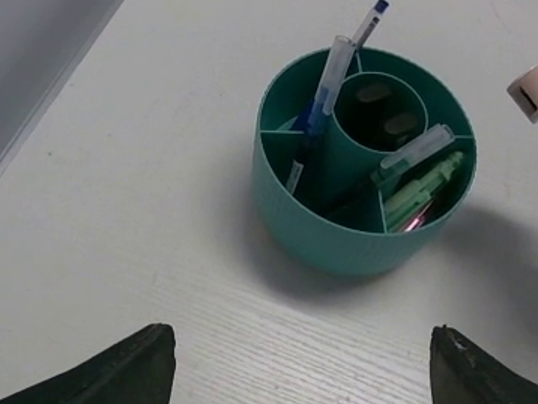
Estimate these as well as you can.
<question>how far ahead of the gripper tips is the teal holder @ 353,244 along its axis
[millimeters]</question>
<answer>169 mm.</answer>
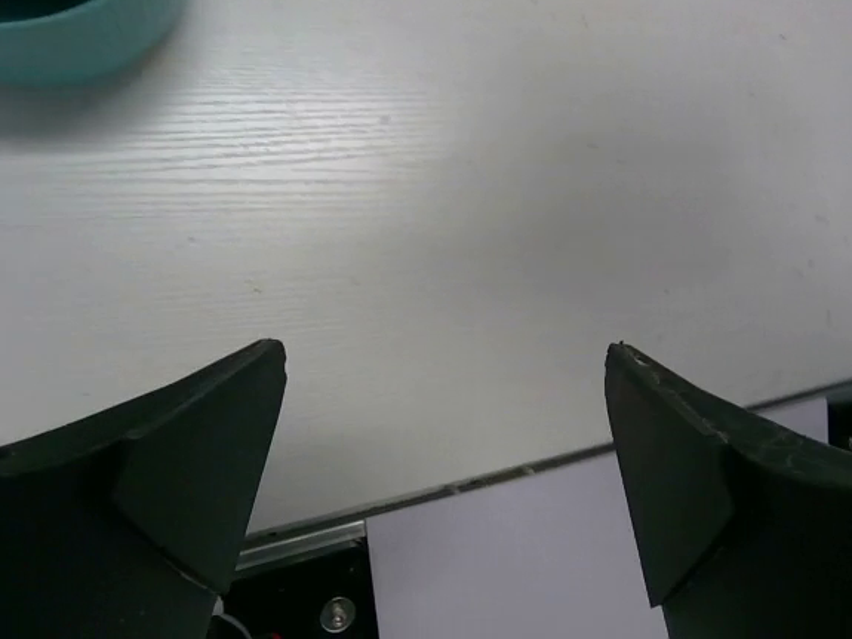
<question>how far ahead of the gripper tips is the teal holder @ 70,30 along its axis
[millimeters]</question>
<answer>129 mm.</answer>
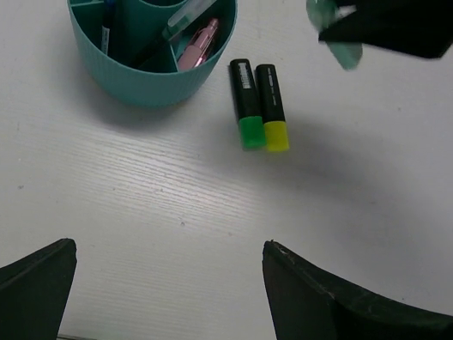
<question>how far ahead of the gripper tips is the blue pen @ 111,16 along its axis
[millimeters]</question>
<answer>231 mm.</answer>
